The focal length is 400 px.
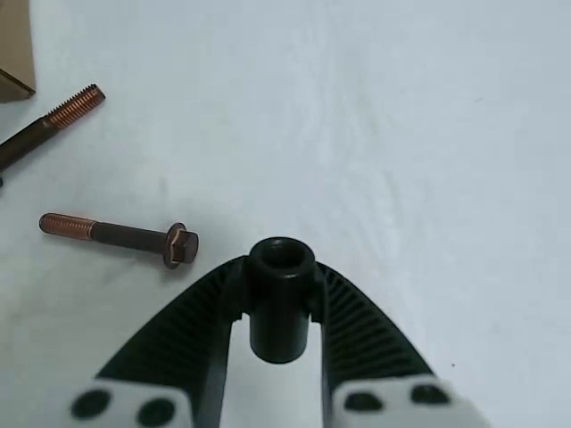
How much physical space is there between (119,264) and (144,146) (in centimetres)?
5.7

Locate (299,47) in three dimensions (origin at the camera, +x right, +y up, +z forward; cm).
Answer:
(0.3, 8.0, 19.4)

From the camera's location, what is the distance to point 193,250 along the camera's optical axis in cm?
17.6

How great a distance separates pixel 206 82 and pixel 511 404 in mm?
199

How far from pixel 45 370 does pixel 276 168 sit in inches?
5.52

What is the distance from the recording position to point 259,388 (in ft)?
0.581

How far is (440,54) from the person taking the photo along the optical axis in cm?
18.9

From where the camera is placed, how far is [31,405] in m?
0.182

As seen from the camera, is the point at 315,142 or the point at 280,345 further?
the point at 315,142

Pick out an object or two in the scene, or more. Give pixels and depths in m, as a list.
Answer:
- sleeve [279,314]: 0.124 m

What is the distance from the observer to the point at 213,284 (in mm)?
117

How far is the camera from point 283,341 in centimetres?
13.1

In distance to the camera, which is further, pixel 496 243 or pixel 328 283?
pixel 496 243

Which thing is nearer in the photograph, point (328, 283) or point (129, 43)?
point (328, 283)

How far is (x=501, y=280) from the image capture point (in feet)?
0.581

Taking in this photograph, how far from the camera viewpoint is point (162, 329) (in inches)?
3.82

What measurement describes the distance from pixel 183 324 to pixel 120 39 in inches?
6.36

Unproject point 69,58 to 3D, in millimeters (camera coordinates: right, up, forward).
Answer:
(-111, 77, 199)
